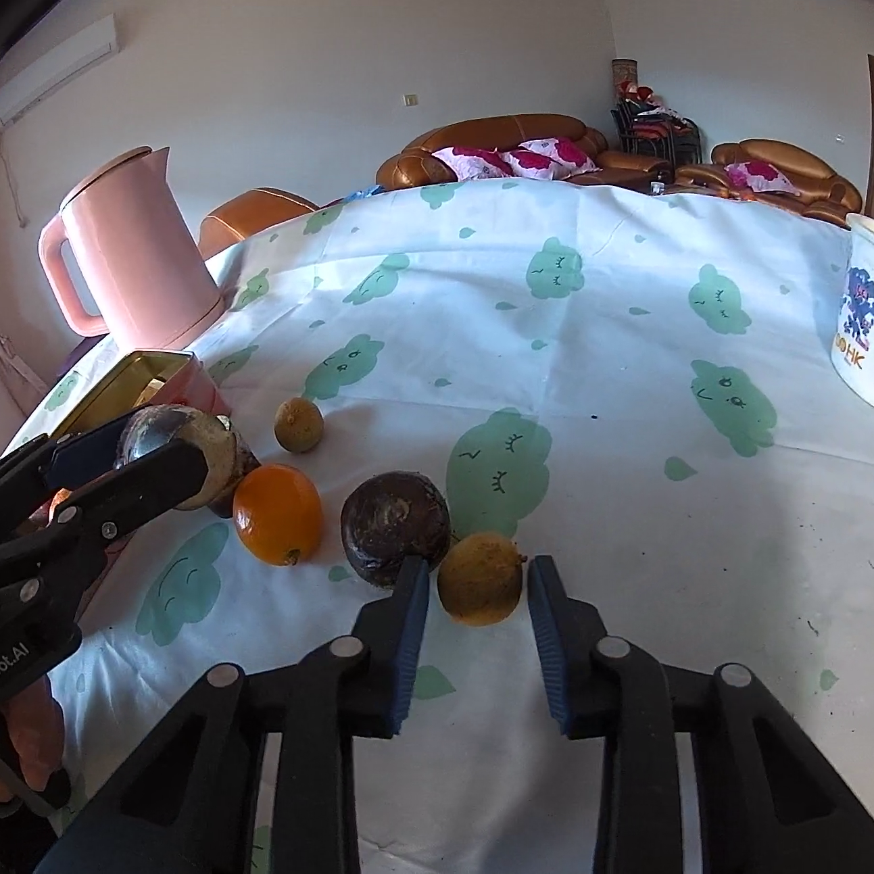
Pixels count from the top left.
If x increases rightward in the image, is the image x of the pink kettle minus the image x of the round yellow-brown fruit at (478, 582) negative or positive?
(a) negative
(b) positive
a
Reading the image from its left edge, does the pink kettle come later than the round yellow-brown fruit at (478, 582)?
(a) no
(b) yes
a
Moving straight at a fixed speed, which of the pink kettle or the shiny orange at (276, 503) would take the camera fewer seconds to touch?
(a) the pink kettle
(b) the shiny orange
b
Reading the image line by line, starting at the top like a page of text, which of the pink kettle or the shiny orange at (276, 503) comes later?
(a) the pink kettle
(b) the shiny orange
b
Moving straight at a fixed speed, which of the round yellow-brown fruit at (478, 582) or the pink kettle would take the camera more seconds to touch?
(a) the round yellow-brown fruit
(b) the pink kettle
b
